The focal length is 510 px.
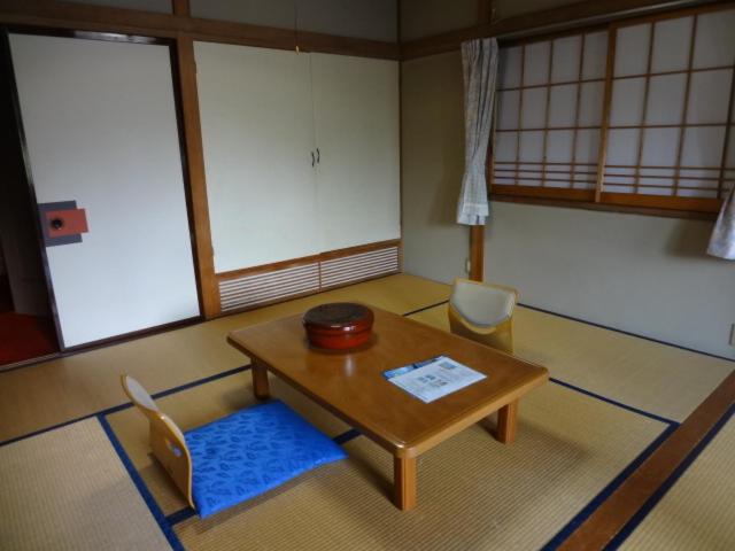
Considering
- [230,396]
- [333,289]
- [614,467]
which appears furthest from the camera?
[333,289]

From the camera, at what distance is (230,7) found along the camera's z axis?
3.68 meters

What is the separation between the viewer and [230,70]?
3752mm

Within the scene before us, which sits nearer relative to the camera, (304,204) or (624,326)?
(624,326)

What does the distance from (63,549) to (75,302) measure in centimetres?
201

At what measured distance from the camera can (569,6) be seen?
3355mm

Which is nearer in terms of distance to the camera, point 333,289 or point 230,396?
point 230,396

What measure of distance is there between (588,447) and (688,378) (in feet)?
3.38

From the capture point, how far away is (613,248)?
3.49 meters

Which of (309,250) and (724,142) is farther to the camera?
(309,250)

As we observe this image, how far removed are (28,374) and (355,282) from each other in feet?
8.83

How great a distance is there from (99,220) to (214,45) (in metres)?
1.47

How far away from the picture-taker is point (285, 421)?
221 centimetres

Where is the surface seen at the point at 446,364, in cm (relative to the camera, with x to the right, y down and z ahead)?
(32, 37, 212)

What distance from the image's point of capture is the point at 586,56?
11.4 feet

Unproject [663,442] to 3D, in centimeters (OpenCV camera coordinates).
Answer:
(131, 74, 228)

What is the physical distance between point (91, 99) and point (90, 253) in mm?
981

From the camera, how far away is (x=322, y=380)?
2004 mm

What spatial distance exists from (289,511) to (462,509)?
2.11 ft

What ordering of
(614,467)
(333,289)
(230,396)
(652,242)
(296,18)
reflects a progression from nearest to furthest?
(614,467) < (230,396) < (652,242) < (296,18) < (333,289)

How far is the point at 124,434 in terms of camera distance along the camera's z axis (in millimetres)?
2461

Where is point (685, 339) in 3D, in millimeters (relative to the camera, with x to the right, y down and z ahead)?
(2014, 404, 3258)

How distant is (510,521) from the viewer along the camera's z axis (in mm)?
1841
